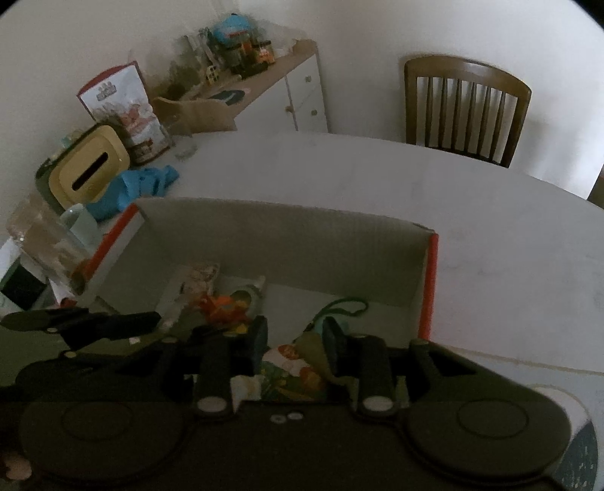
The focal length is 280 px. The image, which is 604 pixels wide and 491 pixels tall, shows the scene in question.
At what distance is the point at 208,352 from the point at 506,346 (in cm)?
26.2

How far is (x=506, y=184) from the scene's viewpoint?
0.315 m

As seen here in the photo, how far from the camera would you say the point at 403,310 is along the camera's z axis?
9.57 inches

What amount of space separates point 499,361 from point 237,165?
17.69 inches

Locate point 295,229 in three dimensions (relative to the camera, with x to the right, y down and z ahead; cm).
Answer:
(0.0, -2.1, 21.2)

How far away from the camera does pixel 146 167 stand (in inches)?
20.74

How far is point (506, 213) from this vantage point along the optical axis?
28.7 centimetres

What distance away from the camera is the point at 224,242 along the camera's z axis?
259mm

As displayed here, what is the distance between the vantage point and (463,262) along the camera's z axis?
26.4cm

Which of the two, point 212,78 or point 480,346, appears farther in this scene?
point 212,78

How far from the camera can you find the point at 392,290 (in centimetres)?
22.8

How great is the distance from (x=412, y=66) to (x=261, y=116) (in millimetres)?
521

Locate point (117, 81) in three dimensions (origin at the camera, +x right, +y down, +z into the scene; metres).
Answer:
(-0.345, -0.342, 0.383)

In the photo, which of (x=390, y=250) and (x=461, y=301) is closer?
(x=390, y=250)

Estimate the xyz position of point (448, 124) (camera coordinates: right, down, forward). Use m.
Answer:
(0.550, -0.480, 0.825)

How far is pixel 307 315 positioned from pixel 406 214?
0.169m

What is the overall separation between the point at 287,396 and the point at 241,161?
0.380m

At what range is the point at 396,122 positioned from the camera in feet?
3.191

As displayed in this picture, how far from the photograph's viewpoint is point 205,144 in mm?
516

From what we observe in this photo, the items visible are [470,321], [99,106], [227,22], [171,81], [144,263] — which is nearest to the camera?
[470,321]

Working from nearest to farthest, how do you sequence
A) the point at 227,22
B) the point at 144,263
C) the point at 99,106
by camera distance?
the point at 144,263, the point at 99,106, the point at 227,22

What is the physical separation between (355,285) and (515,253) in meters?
0.205

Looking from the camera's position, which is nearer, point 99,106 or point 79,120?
point 99,106
